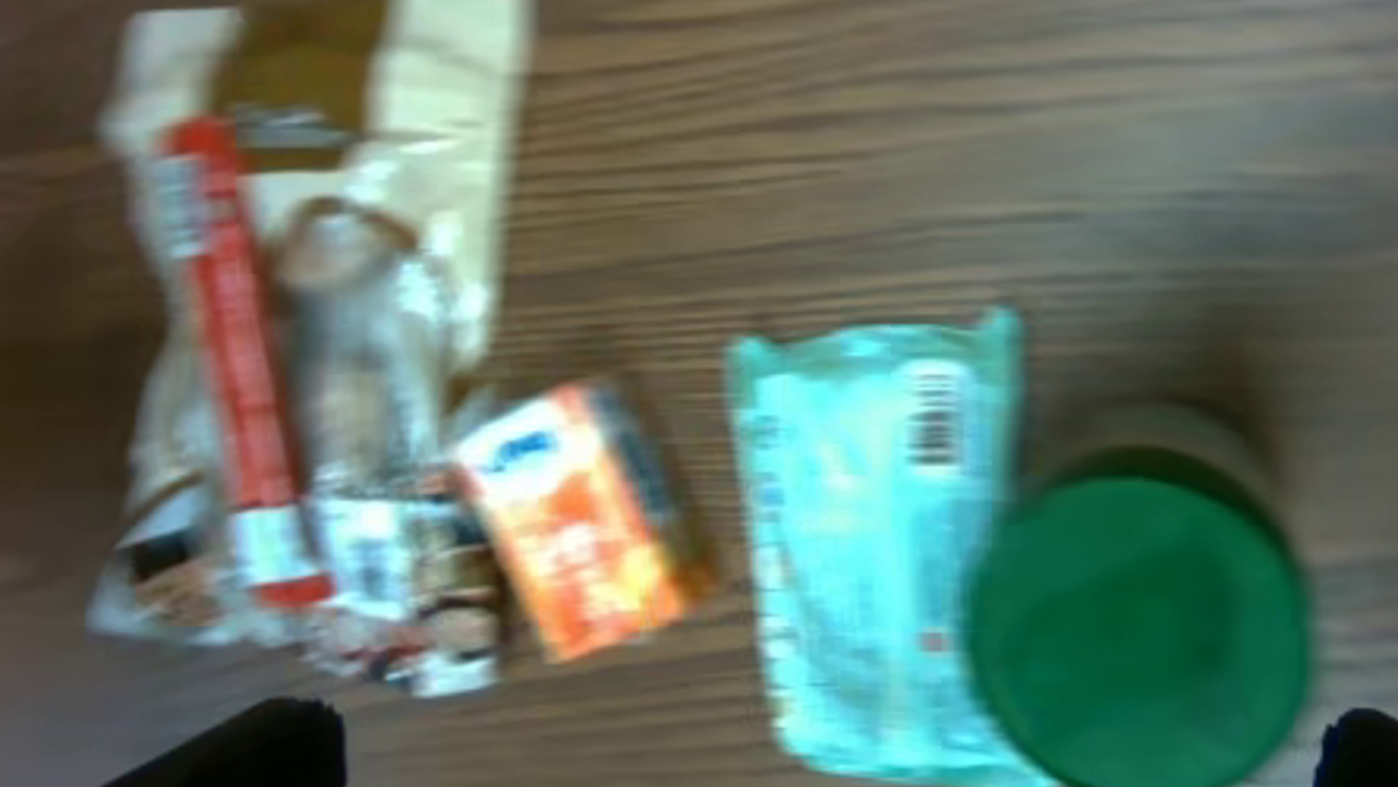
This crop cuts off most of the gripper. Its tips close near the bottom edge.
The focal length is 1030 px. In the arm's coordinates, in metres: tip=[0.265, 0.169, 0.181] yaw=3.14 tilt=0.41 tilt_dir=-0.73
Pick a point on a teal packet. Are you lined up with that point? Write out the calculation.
Teal packet: at (873, 404)
Where the gripper would land: (1058, 408)
Offset right in the picture ≈ -0.046 m
Offset up in the picture ≈ 0.002 m
Picture right, in the arm's axes = (cos(yaw), sin(yaw)) = (cos(3.14), sin(3.14)) = (-1.000, 0.002)
Picture up, in the arm's axes = (-sin(yaw), cos(yaw)) = (-0.002, -1.000)
Move = offset right · picture right + offset up · picture up = -0.046 · (-1.000, 0.002) + 0.002 · (-0.002, -1.000) = (0.046, -0.002) m
Target = tip + move = (0.265, 0.169) + (0.046, -0.002) = (0.311, 0.167) m
Distance to move = √(0.046² + (-0.002)²) = 0.046 m
Lined up (within 0.02 m)? 0.046 ≥ 0.02, so no
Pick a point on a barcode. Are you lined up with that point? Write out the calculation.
Barcode: at (181, 196)
Where the gripper would land: (1058, 408)
Offset right in the picture ≈ -0.277 m
Offset up in the picture ≈ 0.058 m
Picture right, in the arm's axes = (cos(yaw), sin(yaw)) = (cos(3.14), sin(3.14)) = (-1.000, 0.002)
Picture up, in the arm's axes = (-sin(yaw), cos(yaw)) = (-0.002, -1.000)
Move = offset right · picture right + offset up · picture up = -0.277 · (-1.000, 0.002) + 0.058 · (-0.002, -1.000) = (0.277, -0.059) m
Target = tip + move = (0.265, 0.169) + (0.277, -0.059) = (0.542, 0.110) m
Distance to move = √(0.277² + (-0.059)²) = 0.283 m
Lined up (within 0.02 m)? 0.283 ≥ 0.02, so no
